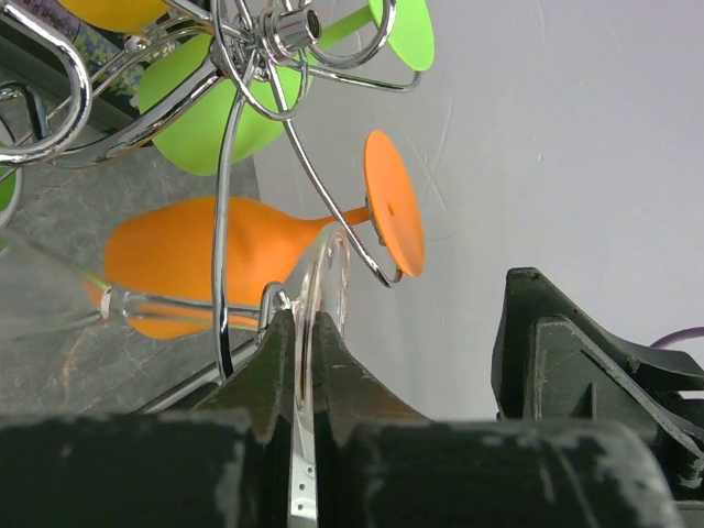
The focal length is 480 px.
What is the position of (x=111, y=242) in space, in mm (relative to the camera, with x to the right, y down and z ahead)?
(-143, -13, 270)

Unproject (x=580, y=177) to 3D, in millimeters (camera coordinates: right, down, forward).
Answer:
(248, -95, 540)

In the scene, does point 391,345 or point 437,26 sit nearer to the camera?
point 437,26

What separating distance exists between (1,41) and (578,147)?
0.543 m

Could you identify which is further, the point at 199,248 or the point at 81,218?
the point at 81,218

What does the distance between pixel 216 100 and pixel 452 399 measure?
0.543 m

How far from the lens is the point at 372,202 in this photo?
212mm

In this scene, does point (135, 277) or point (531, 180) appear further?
point (531, 180)

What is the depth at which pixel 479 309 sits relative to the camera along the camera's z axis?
62.7cm

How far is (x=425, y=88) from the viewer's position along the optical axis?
588 mm

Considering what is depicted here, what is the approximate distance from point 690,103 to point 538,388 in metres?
0.433

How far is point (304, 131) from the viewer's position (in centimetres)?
67.4

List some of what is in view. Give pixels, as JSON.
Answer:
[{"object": "clear wine glass", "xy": [320, 275]}, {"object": "rack wire", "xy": [220, 220]}]

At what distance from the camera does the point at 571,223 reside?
554 mm

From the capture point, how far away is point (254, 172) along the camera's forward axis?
0.665 m

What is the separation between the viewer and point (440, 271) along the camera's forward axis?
63.8 centimetres

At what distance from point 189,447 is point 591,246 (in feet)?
1.934

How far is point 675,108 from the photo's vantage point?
48.9cm
